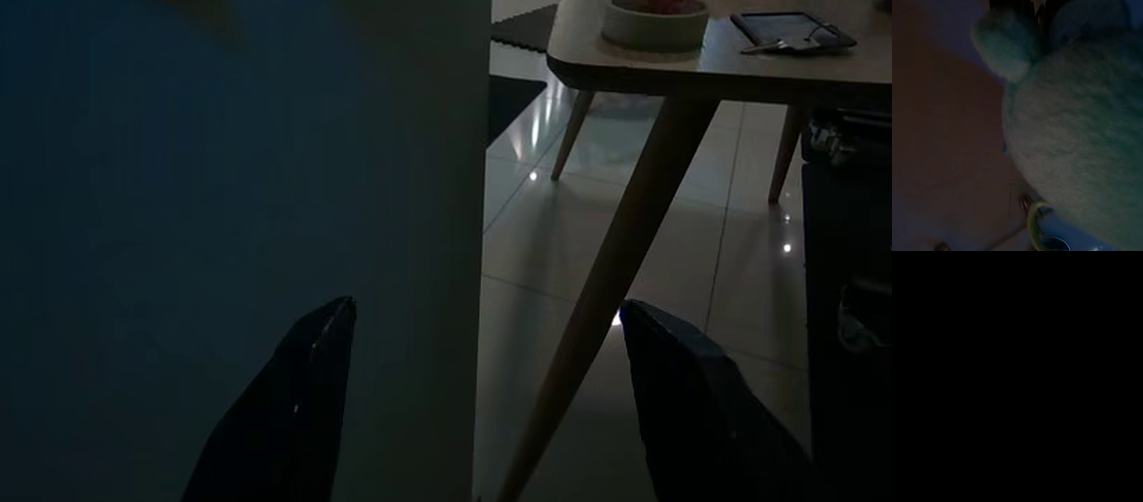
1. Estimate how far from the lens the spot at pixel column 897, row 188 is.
Roughly 11.6 cm.
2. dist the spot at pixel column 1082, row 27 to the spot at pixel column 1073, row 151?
The distance is about 3.8 cm.
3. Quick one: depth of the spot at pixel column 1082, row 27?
Estimated at 6.4 cm.
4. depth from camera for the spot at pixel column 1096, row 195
Its depth is about 6.2 cm.
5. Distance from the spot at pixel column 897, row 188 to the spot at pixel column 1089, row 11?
My estimate is 12.6 cm.
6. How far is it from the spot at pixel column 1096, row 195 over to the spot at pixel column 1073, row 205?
Around 0.9 cm.
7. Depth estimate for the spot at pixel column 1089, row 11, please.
About 6.1 cm.
